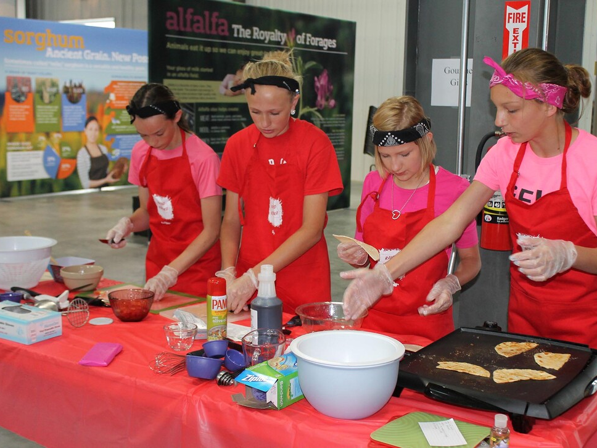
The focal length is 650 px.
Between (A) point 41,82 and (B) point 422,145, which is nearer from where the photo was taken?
(B) point 422,145

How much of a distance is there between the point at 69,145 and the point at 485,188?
8.80 m

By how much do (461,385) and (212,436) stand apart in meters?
0.60

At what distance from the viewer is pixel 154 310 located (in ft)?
7.66

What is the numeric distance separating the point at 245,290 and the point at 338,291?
3.55m

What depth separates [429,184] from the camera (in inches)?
89.2

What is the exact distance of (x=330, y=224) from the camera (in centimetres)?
840

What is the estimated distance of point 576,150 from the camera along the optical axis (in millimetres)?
1953

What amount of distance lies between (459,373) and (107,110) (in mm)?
9577

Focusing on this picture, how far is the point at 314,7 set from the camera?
12.0 m

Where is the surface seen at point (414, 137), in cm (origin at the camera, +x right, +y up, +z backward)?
(38, 29, -215)

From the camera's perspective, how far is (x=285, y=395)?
1522mm

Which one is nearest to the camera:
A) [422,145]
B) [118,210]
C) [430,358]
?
[430,358]

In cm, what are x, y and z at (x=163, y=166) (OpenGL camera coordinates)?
(-58, 24, -278)

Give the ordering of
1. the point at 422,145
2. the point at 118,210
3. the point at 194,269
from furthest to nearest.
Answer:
the point at 118,210 → the point at 194,269 → the point at 422,145

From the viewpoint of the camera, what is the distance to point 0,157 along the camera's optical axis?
899 centimetres

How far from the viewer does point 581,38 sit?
10.8 ft

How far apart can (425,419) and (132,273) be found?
503cm

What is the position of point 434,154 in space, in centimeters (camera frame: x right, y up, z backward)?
(48, 25, -229)

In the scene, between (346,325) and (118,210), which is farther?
(118,210)

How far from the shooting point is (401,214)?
7.49ft

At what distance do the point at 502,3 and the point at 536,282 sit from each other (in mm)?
1503

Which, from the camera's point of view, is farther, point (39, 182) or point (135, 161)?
point (39, 182)
